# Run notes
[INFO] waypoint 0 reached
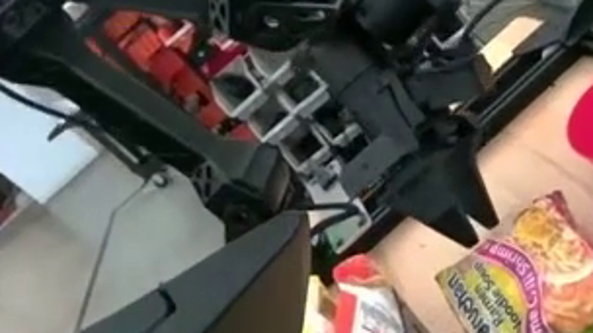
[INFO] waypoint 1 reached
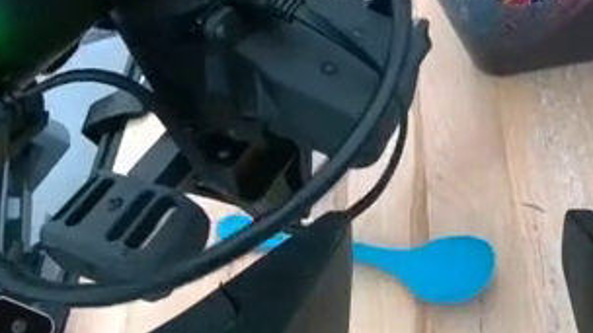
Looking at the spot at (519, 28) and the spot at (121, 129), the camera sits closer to the spot at (519, 28).
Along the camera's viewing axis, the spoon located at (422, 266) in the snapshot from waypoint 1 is 32 centimeters out.
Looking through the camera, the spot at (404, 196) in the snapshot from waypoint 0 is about 46 centimeters away.
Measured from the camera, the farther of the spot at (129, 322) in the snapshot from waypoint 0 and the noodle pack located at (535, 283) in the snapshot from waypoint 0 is the noodle pack located at (535, 283) in the snapshot from waypoint 0.
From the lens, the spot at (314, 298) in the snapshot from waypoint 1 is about 8 centimeters away.
